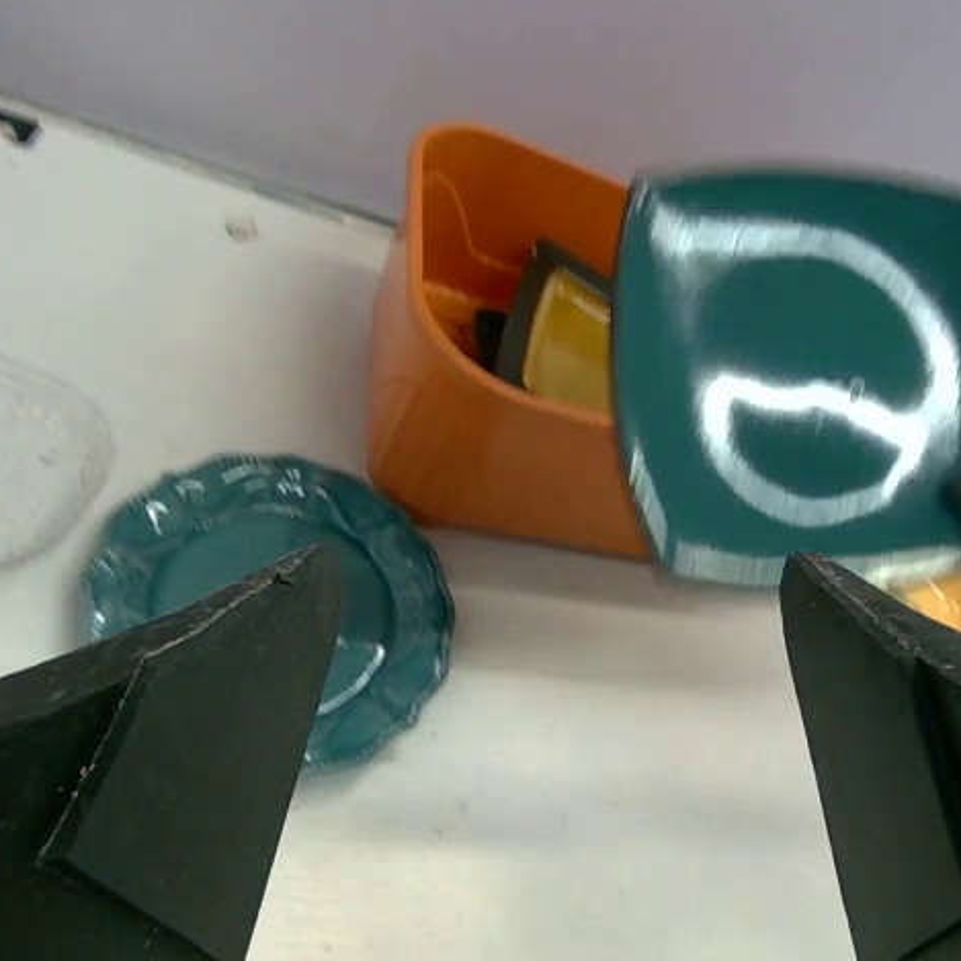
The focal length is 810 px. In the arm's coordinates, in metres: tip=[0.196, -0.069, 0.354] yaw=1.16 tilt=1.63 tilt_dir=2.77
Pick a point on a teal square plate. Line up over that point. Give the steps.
Teal square plate: pixel (804, 345)
Going straight down, the gripper lands at: (206, 951)
Error right in the image ≈ 0.131 m
Error up in the image ≈ 0.191 m
Image right, in the arm's axes = (cos(yaw), sin(yaw)) = (cos(1.16), sin(1.16)) = (0.399, 0.917)
Image up, in the arm's axes = (-sin(yaw), cos(yaw)) = (-0.917, 0.399)
Move = error right * image right + error up * image up = 0.131 * (0.399, 0.917) + 0.191 * (-0.917, 0.399) = (-0.123, 0.196) m
Target = tip + move = (0.196, -0.069) + (-0.123, 0.196) = (0.073, 0.127) m
Distance to move = sqrt((-0.123)^2 + 0.196^2) = 0.231 m
Lined up before moving (within 0.02 m)? 0.231 >= 0.02, so no
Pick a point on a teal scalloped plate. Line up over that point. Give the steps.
Teal scalloped plate: pixel (222, 519)
Going straight down, the gripper lands at: (206, 951)
Error right in the image ≈ -0.064 m
Error up in the image ≈ 0.220 m
Image right, in the arm's axes = (cos(yaw), sin(yaw)) = (cos(1.16), sin(1.16)) = (0.399, 0.917)
Image up, in the arm's axes = (-sin(yaw), cos(yaw)) = (-0.917, 0.399)
Move = error right * image right + error up * image up = -0.064 * (0.399, 0.917) + 0.220 * (-0.917, 0.399) = (-0.227, 0.029) m
Target = tip + move = (0.196, -0.069) + (-0.227, 0.029) = (-0.031, -0.040) m
Distance to move = sqrt((-0.227)^2 + 0.029^2) = 0.229 m
Lined up before moving (within 0.02 m)? 0.229 >= 0.02, so no
